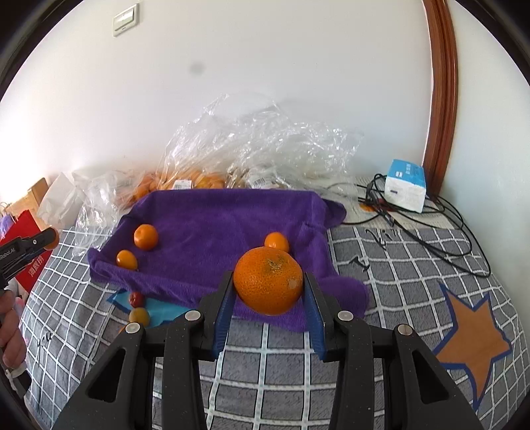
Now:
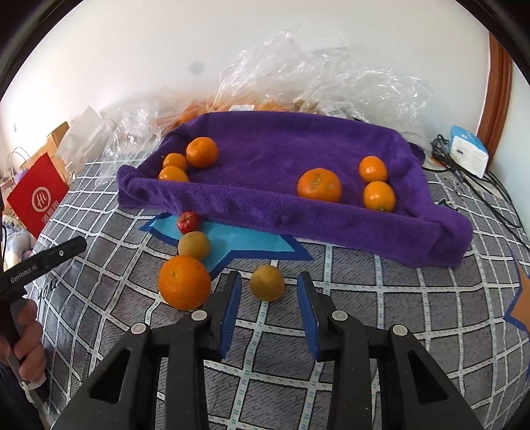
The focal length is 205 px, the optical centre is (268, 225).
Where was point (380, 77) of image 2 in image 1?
[302, 136]
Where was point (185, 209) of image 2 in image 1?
[133, 289]
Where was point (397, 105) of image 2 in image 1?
[325, 158]
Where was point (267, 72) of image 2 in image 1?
[204, 144]
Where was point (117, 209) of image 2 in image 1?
[90, 282]
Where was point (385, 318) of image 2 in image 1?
[267, 372]
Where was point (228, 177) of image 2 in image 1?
[165, 259]
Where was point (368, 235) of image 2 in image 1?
[253, 310]
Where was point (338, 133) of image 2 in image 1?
[259, 203]
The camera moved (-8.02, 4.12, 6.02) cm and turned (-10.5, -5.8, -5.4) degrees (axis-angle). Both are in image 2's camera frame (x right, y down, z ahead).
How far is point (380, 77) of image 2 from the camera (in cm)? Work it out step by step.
Same point in image 1: (302, 136)
Lens distortion: too large to triangulate
Depth ≈ 25.3 cm
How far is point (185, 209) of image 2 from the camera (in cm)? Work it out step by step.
Same point in image 1: (133, 289)
Lens distortion: too large to triangulate
Depth ≈ 18.5 cm
